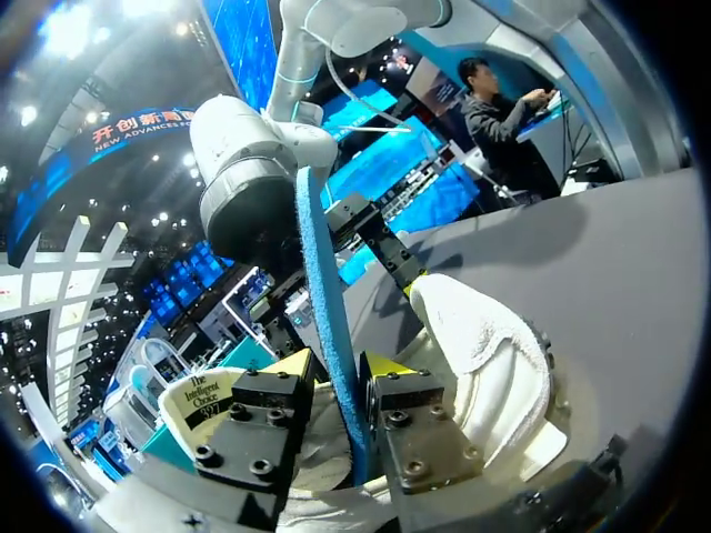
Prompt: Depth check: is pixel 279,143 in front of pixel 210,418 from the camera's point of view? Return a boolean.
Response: False

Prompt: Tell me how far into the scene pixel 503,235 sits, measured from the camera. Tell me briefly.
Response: Maybe 297 mm.

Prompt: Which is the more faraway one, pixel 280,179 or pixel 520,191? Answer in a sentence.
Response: I think pixel 520,191.

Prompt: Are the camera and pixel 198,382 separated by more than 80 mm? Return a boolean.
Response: True

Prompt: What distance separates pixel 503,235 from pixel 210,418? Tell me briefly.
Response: Just about 396 mm.

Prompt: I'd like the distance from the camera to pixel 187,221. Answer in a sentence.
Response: That's 5453 mm.

